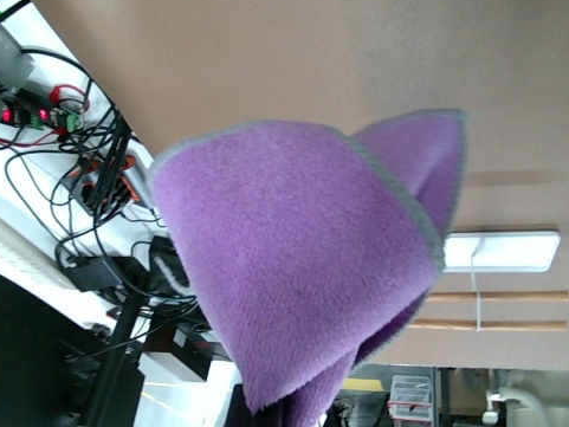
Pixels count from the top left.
- farther item, the surface at (84,102) vs the surface at (26,286): The surface at (26,286)
- camera depth of the surface at (173,84): 521 millimetres
- the surface at (78,64) or the surface at (28,235) farther away: The surface at (28,235)
